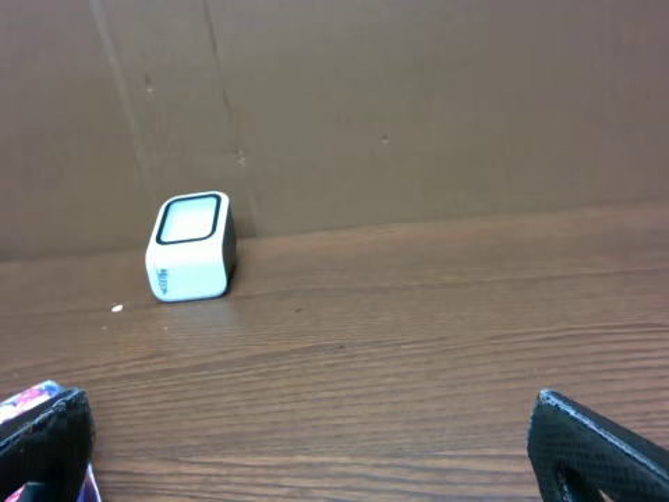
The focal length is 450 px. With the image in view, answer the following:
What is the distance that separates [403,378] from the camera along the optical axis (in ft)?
1.188

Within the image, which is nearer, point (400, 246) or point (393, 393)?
point (393, 393)

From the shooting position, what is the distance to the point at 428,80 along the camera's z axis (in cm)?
55.5

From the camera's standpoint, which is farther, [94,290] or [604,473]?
[94,290]

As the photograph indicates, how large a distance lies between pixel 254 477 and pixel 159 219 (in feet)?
1.131

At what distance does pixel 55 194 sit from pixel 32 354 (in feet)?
0.979

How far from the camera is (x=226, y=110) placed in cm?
58.6

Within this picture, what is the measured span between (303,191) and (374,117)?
0.451 feet

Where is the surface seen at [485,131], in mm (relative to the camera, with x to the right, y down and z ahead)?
(189, -150, 578)

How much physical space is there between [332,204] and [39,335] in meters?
0.393

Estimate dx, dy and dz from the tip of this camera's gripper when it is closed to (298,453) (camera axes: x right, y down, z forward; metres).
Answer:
(-0.019, 0.105, 0.215)

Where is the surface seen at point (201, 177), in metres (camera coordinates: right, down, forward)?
(-0.188, -0.103, 0.628)

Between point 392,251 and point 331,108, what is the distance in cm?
19.8

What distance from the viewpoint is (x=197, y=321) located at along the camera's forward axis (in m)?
0.474

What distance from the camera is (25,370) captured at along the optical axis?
431 mm

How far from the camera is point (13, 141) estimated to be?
0.623 m

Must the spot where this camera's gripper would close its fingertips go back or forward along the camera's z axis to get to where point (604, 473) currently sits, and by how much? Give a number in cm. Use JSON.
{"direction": "back", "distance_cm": 2.1}

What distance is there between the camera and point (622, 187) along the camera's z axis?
23.51 inches

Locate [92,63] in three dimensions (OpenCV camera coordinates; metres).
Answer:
(-0.316, -0.245, 0.569)

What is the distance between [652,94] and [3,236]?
3.059ft

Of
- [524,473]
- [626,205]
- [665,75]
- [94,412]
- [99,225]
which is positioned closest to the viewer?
[524,473]

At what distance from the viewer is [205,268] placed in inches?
19.52

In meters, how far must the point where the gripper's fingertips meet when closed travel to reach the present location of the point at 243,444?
0.257

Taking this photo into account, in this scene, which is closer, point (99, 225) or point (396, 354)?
point (396, 354)

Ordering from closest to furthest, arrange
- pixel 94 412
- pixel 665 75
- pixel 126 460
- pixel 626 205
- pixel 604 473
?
pixel 604 473, pixel 126 460, pixel 94 412, pixel 665 75, pixel 626 205

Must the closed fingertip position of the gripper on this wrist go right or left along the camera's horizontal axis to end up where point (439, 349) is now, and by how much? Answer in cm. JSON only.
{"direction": "right", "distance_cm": 9.5}

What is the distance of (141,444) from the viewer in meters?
0.331
